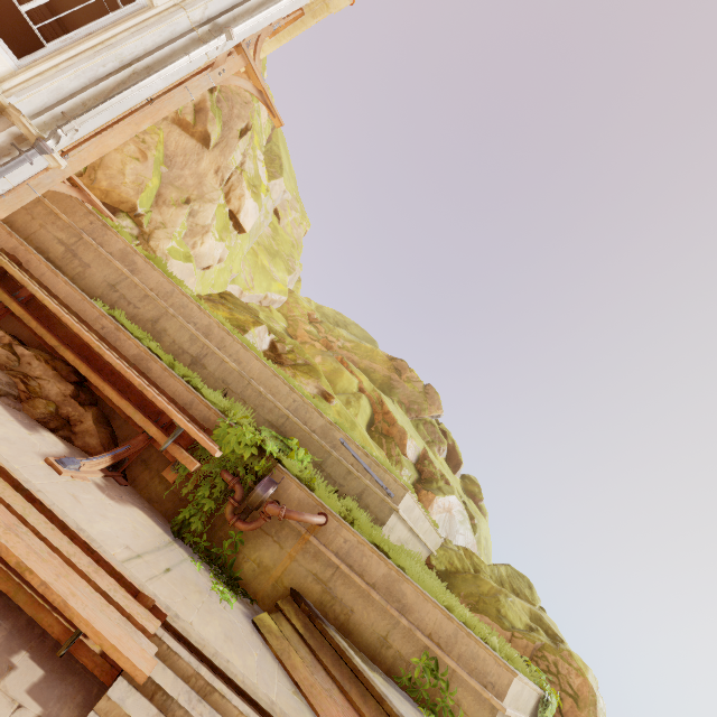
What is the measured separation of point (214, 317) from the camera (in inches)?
371

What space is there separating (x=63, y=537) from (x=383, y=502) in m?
6.56

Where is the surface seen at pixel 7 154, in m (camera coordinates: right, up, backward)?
(-6.02, 3.51, -6.15)

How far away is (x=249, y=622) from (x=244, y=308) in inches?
450

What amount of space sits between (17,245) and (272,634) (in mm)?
9332

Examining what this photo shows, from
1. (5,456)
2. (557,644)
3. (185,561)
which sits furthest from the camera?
(557,644)

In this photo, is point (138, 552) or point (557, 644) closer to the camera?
point (138, 552)

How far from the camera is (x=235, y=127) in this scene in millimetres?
13500

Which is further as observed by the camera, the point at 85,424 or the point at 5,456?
the point at 85,424

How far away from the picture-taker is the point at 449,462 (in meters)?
21.3

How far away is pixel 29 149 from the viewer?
616 centimetres

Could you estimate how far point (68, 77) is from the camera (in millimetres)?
6473

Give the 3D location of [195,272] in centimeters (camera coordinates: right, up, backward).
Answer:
(-559, 294, -1230)

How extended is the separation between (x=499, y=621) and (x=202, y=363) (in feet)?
35.2

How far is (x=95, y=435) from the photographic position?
6.41 m

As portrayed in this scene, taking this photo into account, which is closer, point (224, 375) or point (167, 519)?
point (167, 519)

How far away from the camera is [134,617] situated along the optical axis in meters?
3.71

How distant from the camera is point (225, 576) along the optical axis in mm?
6168

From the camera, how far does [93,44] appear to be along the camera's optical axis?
6.61 meters

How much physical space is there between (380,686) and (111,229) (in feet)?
35.3

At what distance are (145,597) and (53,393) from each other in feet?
14.2

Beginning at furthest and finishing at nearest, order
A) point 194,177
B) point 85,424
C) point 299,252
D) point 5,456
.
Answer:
point 299,252, point 194,177, point 85,424, point 5,456

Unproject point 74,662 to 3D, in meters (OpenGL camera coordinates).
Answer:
(-2.88, -3.08, -3.63)
